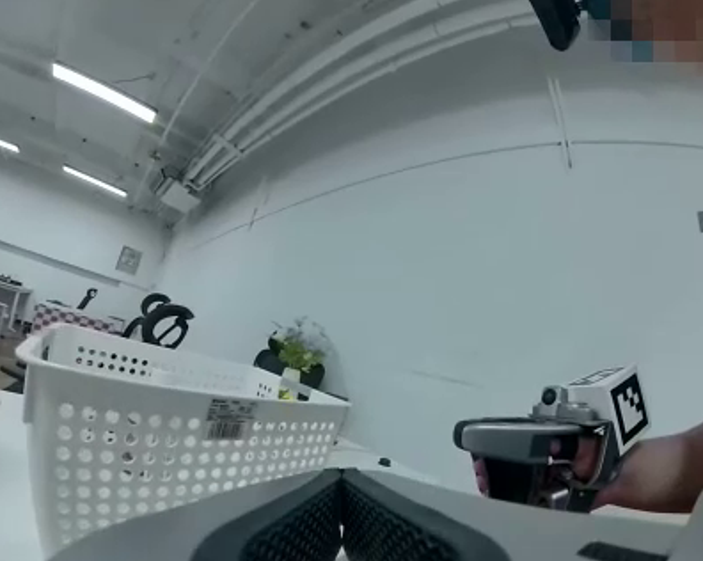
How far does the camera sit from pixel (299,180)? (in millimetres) 2353 mm
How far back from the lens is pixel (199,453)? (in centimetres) 17.2 cm
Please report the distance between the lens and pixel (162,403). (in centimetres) 15.4 cm
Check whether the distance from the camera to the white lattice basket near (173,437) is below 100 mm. No
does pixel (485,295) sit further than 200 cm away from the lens No
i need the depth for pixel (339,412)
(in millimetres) 309 mm
